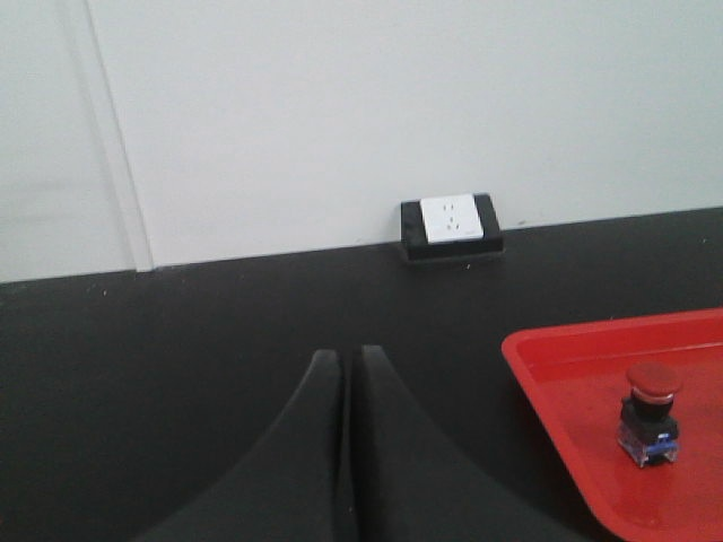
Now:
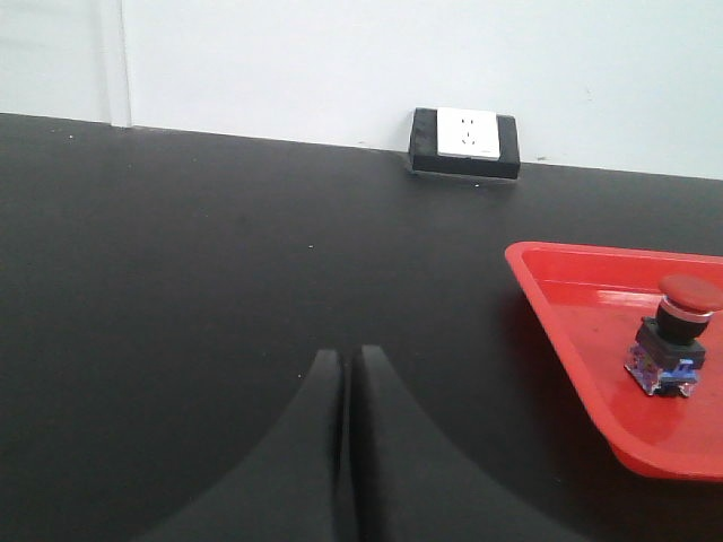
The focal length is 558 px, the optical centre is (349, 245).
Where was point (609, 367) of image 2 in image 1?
[605, 445]
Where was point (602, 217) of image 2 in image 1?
[584, 278]
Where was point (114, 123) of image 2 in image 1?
[139, 269]
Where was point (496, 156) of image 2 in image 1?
[480, 235]
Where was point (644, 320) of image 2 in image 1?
[624, 401]
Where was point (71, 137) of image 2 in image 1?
[106, 292]
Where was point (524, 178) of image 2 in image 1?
[509, 249]
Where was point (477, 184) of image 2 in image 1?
[467, 265]
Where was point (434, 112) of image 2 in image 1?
[417, 203]
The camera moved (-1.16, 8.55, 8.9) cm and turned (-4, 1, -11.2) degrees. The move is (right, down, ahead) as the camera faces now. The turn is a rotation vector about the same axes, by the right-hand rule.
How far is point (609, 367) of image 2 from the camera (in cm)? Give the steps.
In image 1: (605, 445)
Lens distortion: small
Without the rotation = (605, 445) rotated by (4, -1, 11.2) degrees = (549, 444)
Shift in y = 444 − 367 = 77 px
Pixels from centre = 444 − 245 = 199 px
Depth = (focal length × move down − pixels from centre × move ahead) ÷ shift = (558 × 8.55 − 199 × 8.9) ÷ 77 = (4770.9 − 1771.1) ÷ 77 = 2999.8 ÷ 77 = 39.0 cm
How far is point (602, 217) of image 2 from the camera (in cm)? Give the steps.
In image 1: (584, 278)
Lens distortion: small
Without the rotation = (584, 278) rotated by (4, -1, 11.2) degrees = (565, 283)
Shift in y = 283 − 217 = 66 px
Pixels from centre = 283 − 245 = 38 px
Depth = (focal length × move down − pixels from centre × move ahead) ÷ shift = (558 × 8.55 − 38 × 8.9) ÷ 66 = (4770.9 − 338.2) ÷ 66 = 4432.7 ÷ 66 = 67.2 cm
